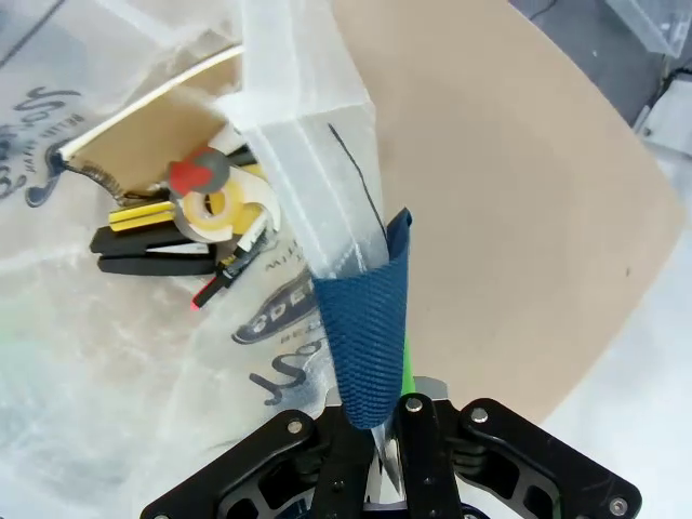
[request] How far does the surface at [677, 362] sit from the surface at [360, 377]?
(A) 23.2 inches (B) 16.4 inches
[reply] A
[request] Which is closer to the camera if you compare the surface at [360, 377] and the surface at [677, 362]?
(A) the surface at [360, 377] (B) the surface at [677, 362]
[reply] A
